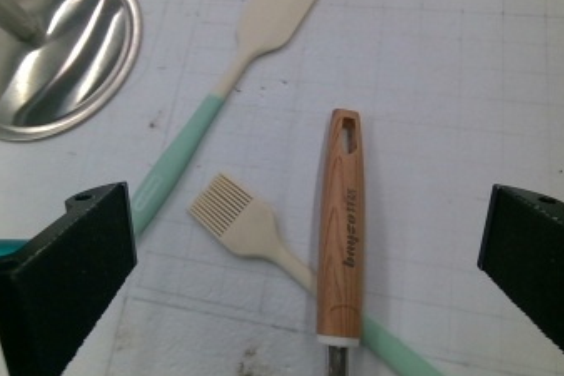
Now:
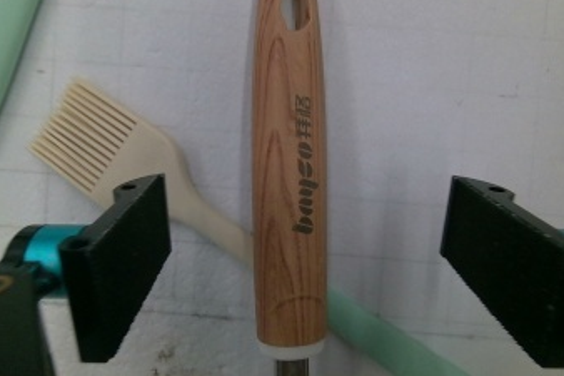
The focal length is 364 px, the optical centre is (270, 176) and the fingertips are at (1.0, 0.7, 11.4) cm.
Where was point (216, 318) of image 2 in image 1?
[286, 329]
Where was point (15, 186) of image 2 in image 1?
[173, 231]
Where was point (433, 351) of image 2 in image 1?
[436, 369]
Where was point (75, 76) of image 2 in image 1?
[219, 170]
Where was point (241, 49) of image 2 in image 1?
[315, 162]
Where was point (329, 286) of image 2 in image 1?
[364, 312]
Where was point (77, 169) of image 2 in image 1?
[214, 223]
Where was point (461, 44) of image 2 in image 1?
[449, 166]
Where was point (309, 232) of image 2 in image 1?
[352, 266]
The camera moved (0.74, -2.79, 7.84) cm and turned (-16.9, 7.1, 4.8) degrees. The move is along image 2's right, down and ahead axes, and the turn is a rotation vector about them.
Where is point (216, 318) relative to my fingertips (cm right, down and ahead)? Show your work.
Match in image 1: (286, 329)
Lens distortion: small
Corrected for the turn = (286, 329) rotated by (16.9, -7.1, -4.8) degrees = (249, 214)
Disparity in y = 214 - 318 = -104 px
Pixels from centre = 214 - 176 = 38 px
Depth = (focal length · move down - pixels from centre · move ahead) / disparity = (364 · (-2.79) - 38 · 7.84) / (-104) = (-1015.56 - 297.92) / (-104) = -1313.48 / (-104) = 12.6 cm
Right of the camera = (x - centre x) · depth / focal length = (216 - 270) · 12.6 / 364 = -1.9 cm
Down from the camera = (y - centre y) · depth / focal length = (318 - 176) · 12.6 / 364 = 4.9 cm
From the fingertips = (right, down, depth) - fingertips = (-1.9, 4.9, 12.6) - (1.0, 0.7, 11.4) = (-2.9, 4.2, 1.2) cm
Between the fingers? no
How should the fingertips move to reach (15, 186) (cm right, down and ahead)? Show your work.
Match in image 1: (173, 231)
Lens distortion: small
Corrected for the turn = (173, 231) rotated by (16.9, -7.1, -4.8) degrees = (124, 133)
Disparity in x = 124 - 15 = 109 px
Pixels from centre = 124 - 270 = -146 px
Depth = (focal length · move right - pixels from centre · move ahead) / disparity = (364 · 0.74 - (-146) · 7.84) / 109 = (269.36 - (-1144.64)) / 109 = 1414 / 109 = 13.0 cm
Right of the camera = (x - centre x) · depth / focal length = (15 - 270) · 13.0 / 364 = -9.1 cm
Down from the camera = (y - centre y) · depth / focal length = (186 - 176) · 13.0 / 364 = 0.4 cm
From the fingertips = (right, down, depth) - fingertips = (-9.1, 0.4, 13.0) - (1.0, 0.7, 11.4) = (-10.1, -0.3, 1.6) cm
Between the fingers? no
